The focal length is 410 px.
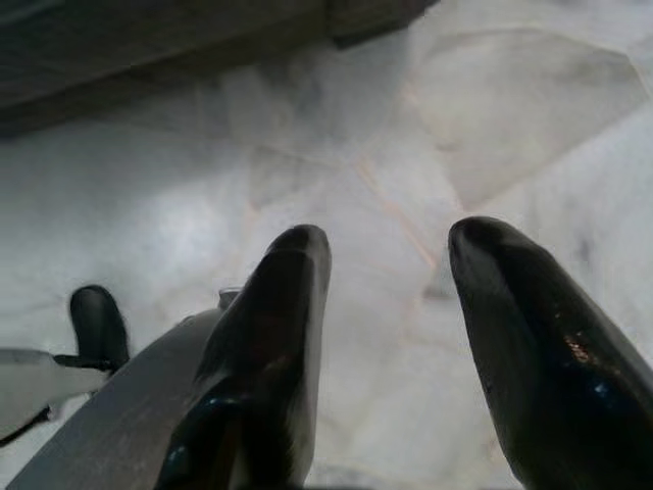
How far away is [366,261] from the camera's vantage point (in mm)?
623

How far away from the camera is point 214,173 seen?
613 mm

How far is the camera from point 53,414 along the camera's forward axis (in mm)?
580

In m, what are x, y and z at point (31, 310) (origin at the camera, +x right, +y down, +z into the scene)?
(-0.442, 0.109, 0.602)

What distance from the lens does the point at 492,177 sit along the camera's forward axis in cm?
63.1

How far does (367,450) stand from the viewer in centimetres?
62.9

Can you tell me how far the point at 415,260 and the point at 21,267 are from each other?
1.933ft

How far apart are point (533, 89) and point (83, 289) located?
747mm

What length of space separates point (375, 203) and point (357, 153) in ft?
0.265

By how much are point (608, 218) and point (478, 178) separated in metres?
0.220

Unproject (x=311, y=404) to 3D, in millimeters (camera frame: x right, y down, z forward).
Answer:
(-3, 27, 65)

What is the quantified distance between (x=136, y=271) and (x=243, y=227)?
173 millimetres

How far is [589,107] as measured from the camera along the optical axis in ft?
2.058

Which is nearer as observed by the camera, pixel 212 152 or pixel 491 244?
pixel 491 244

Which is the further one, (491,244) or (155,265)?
(155,265)

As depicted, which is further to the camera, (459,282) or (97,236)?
(97,236)

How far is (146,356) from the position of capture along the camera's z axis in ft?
0.524

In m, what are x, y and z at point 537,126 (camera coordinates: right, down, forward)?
(0.325, -0.173, 0.630)

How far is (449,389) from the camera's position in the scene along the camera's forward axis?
0.630m

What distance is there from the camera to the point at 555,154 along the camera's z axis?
628 millimetres

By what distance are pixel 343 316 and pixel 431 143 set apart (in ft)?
0.975
